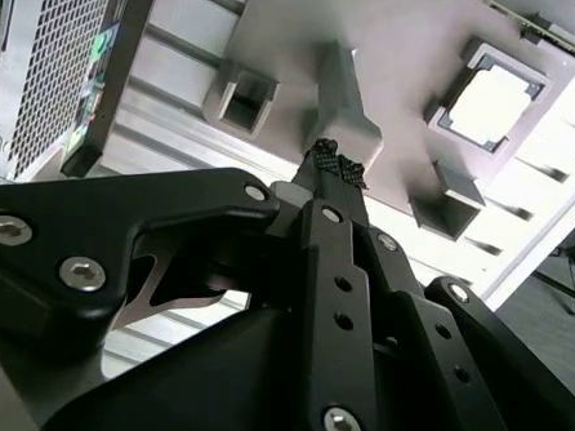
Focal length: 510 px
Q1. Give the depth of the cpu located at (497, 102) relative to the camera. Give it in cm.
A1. 33.8 cm, roughly.

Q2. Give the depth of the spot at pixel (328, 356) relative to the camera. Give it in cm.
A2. 7.4 cm, roughly.

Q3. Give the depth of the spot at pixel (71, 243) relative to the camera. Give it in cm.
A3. 7.7 cm, roughly.

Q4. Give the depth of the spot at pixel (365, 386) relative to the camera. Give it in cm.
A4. 7.2 cm, roughly.

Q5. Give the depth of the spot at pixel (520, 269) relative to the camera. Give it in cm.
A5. 43.7 cm, roughly.

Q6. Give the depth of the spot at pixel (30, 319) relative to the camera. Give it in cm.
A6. 6.8 cm, roughly.

